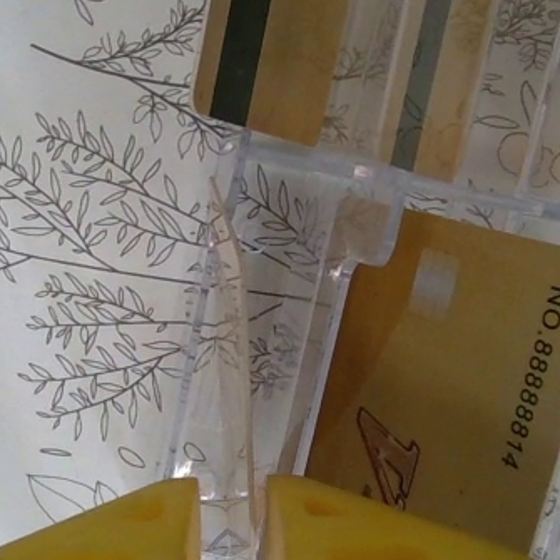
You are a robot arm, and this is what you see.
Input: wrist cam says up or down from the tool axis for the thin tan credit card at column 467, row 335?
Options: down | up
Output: up
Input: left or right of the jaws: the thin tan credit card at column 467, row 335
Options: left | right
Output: right
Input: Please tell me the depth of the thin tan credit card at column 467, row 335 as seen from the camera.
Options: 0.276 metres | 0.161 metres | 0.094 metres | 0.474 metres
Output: 0.094 metres
